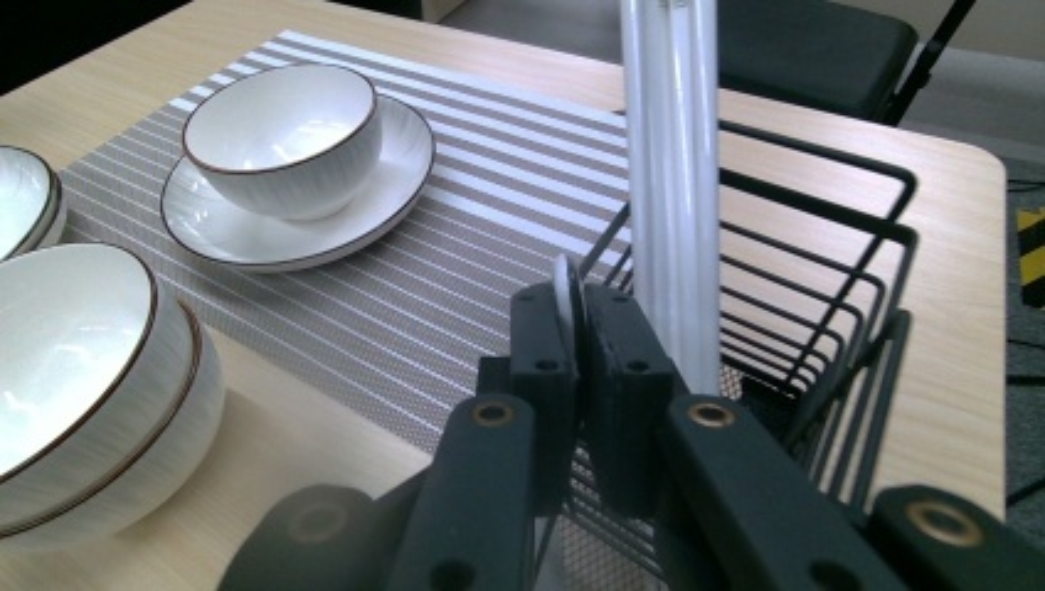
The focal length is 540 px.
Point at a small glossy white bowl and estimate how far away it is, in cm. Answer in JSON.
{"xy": [282, 134], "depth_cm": 35.5}
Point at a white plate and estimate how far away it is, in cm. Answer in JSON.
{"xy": [245, 240], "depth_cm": 35.1}
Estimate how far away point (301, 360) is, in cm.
30.0
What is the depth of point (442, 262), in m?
0.340
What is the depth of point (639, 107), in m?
0.169
